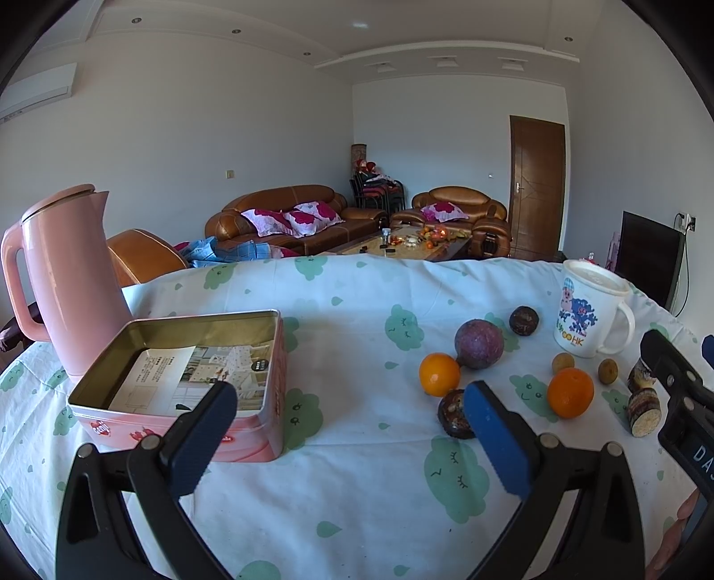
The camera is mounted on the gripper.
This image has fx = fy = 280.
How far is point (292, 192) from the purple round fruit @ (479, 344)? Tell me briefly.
Best guess: 3.17 m.

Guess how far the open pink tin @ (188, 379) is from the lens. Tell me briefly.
About 0.24 m.

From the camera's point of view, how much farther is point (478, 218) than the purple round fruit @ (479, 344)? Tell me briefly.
About 2.92 m further away.

